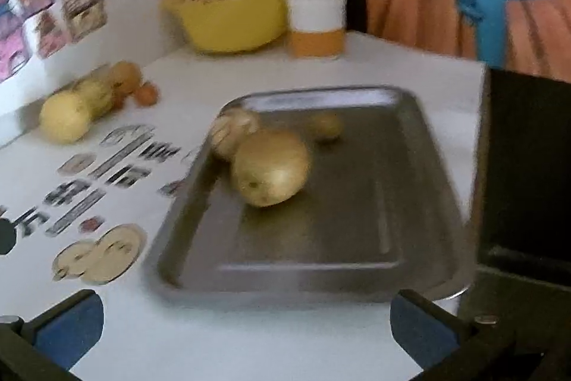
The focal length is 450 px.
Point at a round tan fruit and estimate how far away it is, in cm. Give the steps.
Location: (272, 161)
Opposite edges: (234, 185), (307, 148)
Apparent size = sqrt((307 - 234)^2 + (185 - 148)^2) = 82 px
True size: about 6.1 cm
Depth = focal length * true size / apparent size = 450 * 6.1 / 82 = 33.5 cm
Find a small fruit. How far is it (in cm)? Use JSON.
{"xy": [147, 94], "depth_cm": 52.1}
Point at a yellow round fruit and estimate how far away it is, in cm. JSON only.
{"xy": [64, 116], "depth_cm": 43.5}
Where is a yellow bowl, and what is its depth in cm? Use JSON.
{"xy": [246, 22], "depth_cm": 59.8}
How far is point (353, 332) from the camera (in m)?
0.230
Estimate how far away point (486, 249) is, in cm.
103.3
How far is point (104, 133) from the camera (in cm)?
47.7
